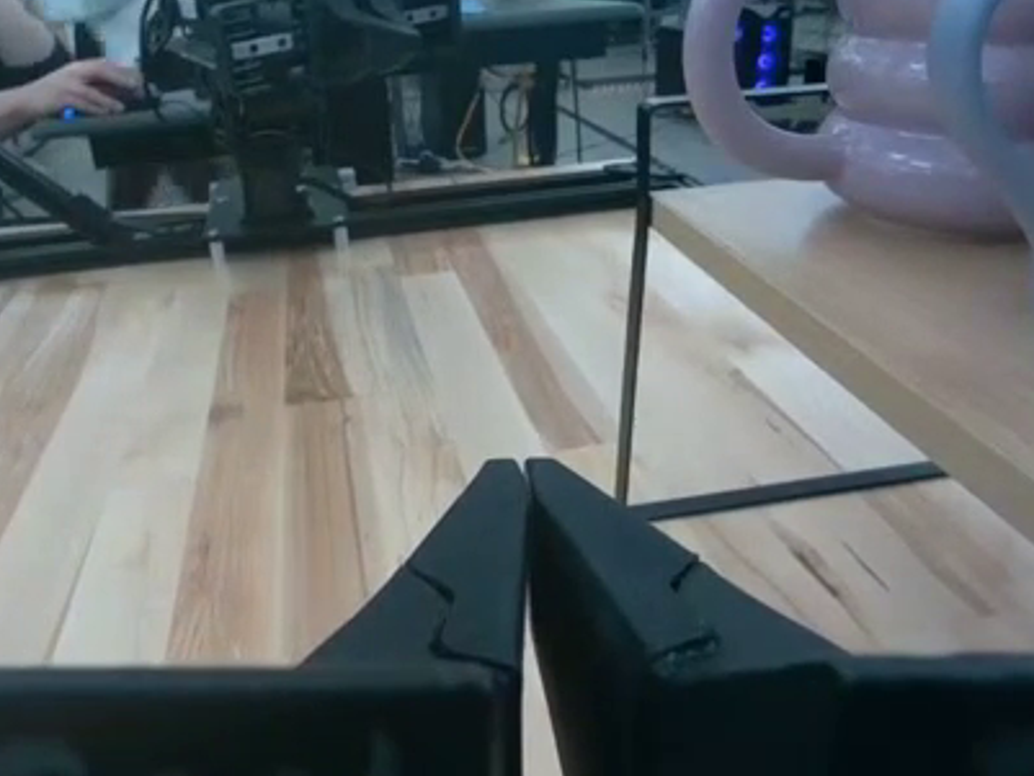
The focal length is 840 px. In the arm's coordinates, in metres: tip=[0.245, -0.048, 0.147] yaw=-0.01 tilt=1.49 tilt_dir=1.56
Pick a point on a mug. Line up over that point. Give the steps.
Mug: pixel (885, 158)
Spot straight below the gripper: below the picture
Gap right in the picture ≈ 0.118 m
Gap up in the picture ≈ 0.151 m
Picture right, in the arm's axes = (cos(yaw), sin(yaw)) = (cos(-0.01), sin(-0.01)) = (1.000, -0.010)
Picture up, in the arm's axes = (-sin(yaw), cos(yaw)) = (0.010, 1.000)
Move = gap right * picture right + gap up * picture up = 0.118 * (1.000, -0.010) + 0.151 * (0.010, 1.000) = (0.120, 0.150) m
Target = tip + move = (0.245, -0.048) + (0.120, 0.150) = (0.365, 0.102) m
Length of the move = sqrt(0.120^2 + 0.150^2) = 0.192 m
Lined up before moving (within 0.02 m)? 0.192 >= 0.02, so no
